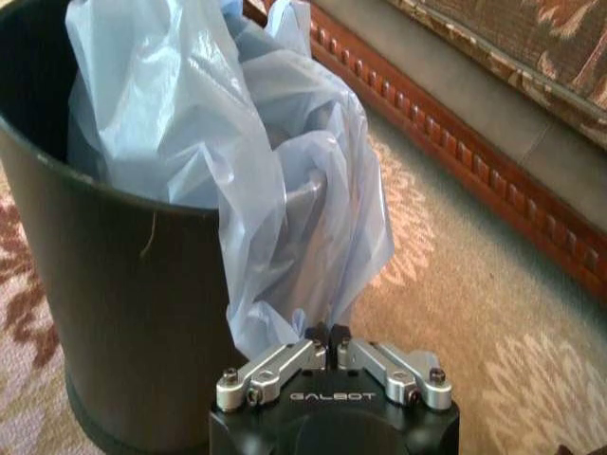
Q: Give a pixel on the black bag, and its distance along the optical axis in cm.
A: Can't see any black bag.
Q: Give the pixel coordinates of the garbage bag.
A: 238,151
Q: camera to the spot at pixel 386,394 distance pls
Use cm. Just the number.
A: 12.1
